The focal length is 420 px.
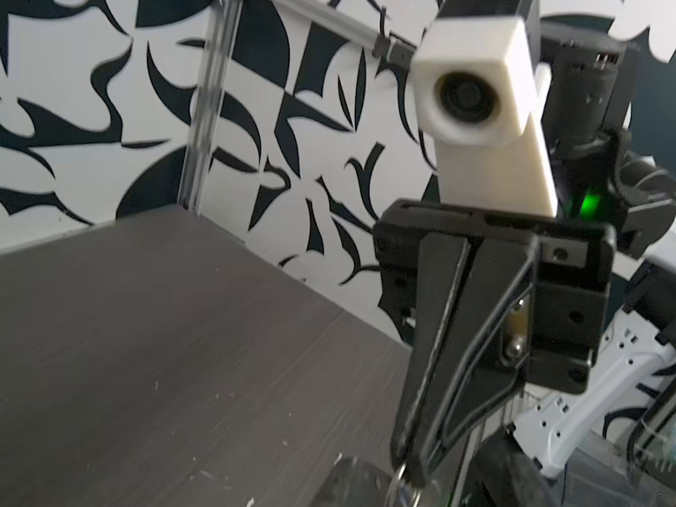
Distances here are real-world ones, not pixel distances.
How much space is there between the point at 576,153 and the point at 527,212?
6.3 cm

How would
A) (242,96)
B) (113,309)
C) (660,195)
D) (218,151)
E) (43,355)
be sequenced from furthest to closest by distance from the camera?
1. (218,151)
2. (242,96)
3. (113,309)
4. (43,355)
5. (660,195)

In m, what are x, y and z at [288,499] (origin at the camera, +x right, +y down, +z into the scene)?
(-0.050, 0.264, 0.519)

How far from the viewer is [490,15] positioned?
11.7 centimetres

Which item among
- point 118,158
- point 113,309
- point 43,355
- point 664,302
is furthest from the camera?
point 118,158

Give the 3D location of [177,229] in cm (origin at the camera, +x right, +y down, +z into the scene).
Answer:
(-29.9, -4.6, 90.9)

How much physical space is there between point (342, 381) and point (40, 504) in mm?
358

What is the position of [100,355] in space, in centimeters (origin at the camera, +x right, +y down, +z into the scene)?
(-29.2, 12.0, 62.2)

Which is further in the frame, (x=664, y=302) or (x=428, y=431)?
(x=664, y=302)

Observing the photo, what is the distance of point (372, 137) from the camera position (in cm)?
78.6

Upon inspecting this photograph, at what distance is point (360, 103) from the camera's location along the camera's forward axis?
2.554 ft

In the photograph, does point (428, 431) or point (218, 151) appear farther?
point (218, 151)

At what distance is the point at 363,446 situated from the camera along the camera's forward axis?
601 millimetres

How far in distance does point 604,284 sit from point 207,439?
1.703 feet

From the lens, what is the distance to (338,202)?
86.4 centimetres

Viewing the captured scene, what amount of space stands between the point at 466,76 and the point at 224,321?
2.186 feet

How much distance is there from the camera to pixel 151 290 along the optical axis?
0.745 m

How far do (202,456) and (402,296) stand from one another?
43.3cm

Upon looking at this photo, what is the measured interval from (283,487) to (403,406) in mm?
459

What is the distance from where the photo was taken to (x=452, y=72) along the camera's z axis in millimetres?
116

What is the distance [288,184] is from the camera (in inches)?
35.77

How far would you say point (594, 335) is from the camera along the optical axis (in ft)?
0.510

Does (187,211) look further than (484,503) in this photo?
Yes
